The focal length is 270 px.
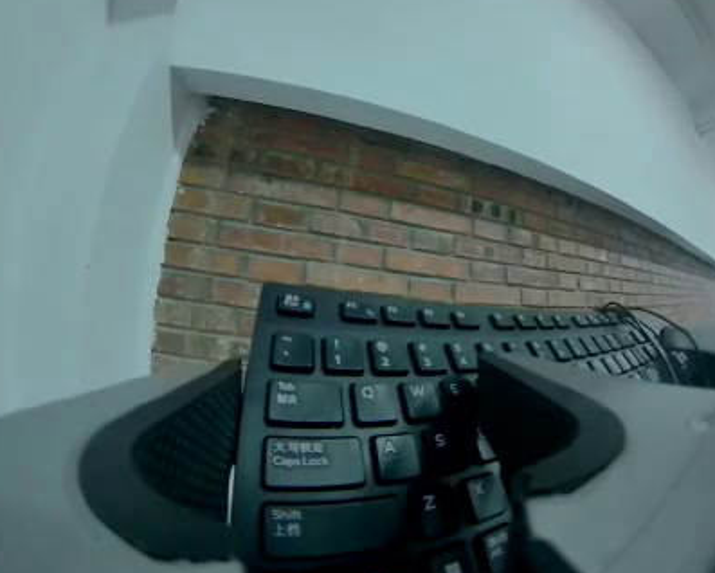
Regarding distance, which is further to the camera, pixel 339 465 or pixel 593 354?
pixel 593 354

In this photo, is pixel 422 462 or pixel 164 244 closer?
pixel 422 462

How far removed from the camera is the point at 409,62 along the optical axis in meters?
0.436

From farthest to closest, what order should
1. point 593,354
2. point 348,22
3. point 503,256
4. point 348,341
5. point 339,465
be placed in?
point 503,256 > point 348,22 > point 593,354 > point 348,341 > point 339,465

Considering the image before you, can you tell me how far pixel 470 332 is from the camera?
12.0cm

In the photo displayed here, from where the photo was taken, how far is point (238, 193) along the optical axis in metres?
0.518

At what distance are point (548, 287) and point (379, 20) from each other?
862 mm

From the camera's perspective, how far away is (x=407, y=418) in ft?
0.314

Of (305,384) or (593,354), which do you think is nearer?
(305,384)

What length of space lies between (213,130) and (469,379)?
646 millimetres

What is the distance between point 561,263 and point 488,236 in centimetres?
32.6

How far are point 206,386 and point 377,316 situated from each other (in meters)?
0.067

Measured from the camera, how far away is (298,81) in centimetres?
39.3

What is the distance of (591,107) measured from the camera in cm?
61.6

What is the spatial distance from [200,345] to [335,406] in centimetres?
52.8

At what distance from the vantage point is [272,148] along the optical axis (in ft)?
1.736

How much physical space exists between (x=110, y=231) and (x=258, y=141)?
0.348 metres

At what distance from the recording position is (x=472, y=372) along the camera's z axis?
0.111m

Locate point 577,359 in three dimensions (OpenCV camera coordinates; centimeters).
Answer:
(11.8, 4.4, 12.7)

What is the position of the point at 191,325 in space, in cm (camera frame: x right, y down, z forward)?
(-33.0, 8.7, 50.8)

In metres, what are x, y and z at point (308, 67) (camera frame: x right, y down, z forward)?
(-0.091, -0.393, 0.391)

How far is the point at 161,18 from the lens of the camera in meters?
0.263

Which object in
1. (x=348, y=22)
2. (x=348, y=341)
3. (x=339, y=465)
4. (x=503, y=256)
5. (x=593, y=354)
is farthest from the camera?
(x=503, y=256)
